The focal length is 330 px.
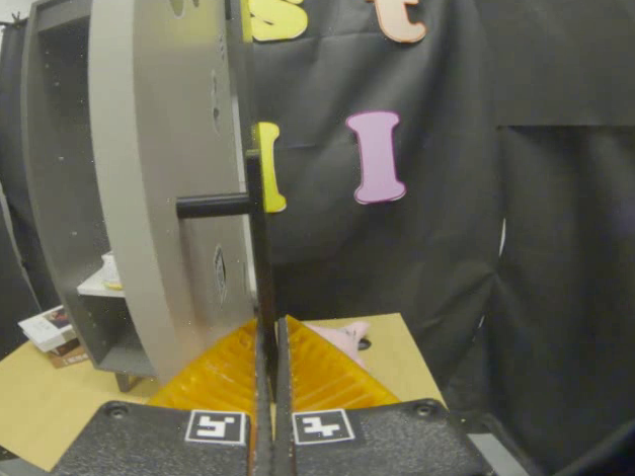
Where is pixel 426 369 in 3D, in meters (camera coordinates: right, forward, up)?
(0.135, 0.355, -0.181)

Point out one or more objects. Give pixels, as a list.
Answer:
- shoe cabinet door (159, 159)
- dark grey shoe cabinet (58, 169)
- shelf (98, 286)
- short black peg (213, 206)
- little printed box (53, 329)
- light wooden table (43, 402)

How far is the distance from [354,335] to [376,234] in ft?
0.666

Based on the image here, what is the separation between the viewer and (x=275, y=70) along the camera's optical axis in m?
0.452

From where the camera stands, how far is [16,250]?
799 millimetres

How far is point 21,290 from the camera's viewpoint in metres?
0.803

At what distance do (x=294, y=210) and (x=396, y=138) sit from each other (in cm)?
20.6

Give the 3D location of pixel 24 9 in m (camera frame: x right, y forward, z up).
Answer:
(-1.121, 0.580, 1.017)

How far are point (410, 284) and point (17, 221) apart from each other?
118.9 centimetres

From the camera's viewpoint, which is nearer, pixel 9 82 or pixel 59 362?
pixel 59 362

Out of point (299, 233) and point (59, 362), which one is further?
point (299, 233)

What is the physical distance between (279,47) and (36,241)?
101.2 centimetres

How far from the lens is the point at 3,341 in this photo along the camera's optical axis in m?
0.692

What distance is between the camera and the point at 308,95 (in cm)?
46.7

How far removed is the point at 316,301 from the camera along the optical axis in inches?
22.58

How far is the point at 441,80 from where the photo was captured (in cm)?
45.4

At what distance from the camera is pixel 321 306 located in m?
0.577
